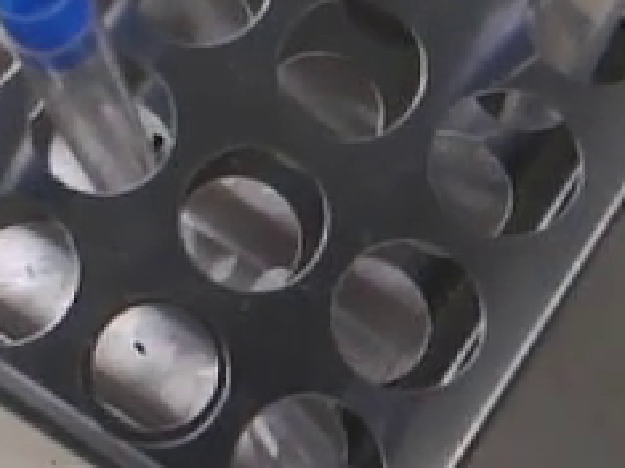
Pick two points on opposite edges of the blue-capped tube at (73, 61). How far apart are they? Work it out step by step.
Real size ≈ 1.1 cm
Opposite edges: (33, 82), (106, 45)
Size in pixels = √((106 - 33)² + (82 - 45)²) = 82 px
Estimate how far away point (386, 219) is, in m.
0.185
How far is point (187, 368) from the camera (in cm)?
20.5
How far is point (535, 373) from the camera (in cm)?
26.9
